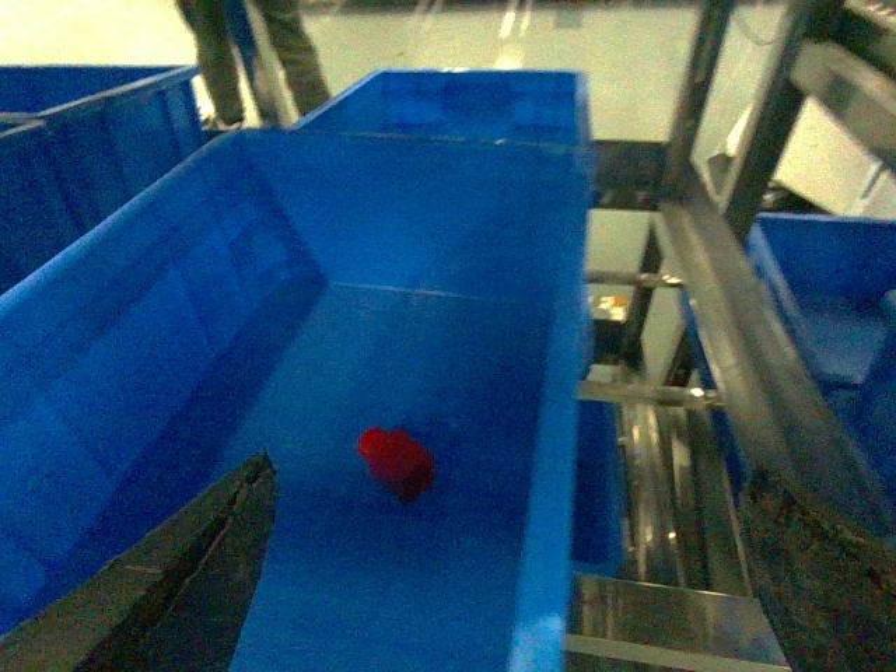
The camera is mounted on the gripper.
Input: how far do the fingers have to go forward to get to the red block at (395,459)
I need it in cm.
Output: 22.4
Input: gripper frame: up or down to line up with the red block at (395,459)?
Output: down
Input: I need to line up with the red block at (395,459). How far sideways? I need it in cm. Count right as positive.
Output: -5.6
